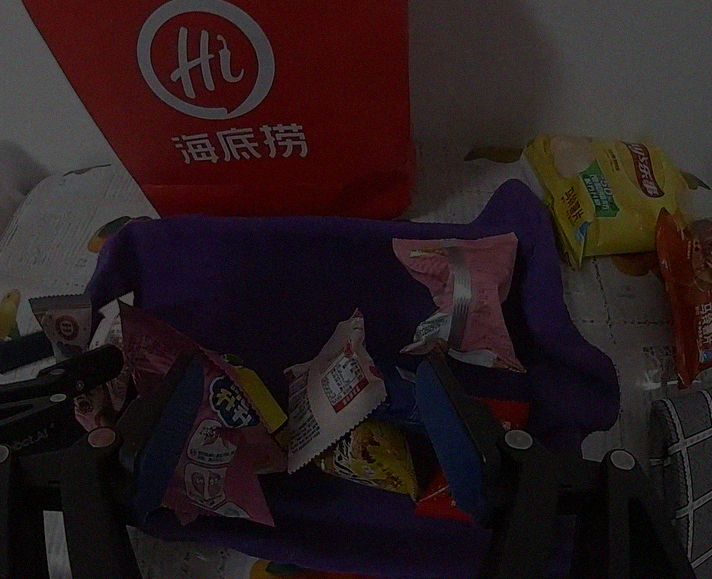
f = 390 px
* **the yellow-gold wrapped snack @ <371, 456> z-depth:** 16 cm
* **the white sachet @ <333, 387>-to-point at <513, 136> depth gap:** 15 cm
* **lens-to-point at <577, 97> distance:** 29 cm
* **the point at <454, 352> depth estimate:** 22 cm
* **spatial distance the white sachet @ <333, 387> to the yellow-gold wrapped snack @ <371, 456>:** 4 cm
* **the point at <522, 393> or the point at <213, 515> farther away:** the point at <522, 393>
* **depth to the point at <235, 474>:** 16 cm
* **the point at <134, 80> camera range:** 18 cm
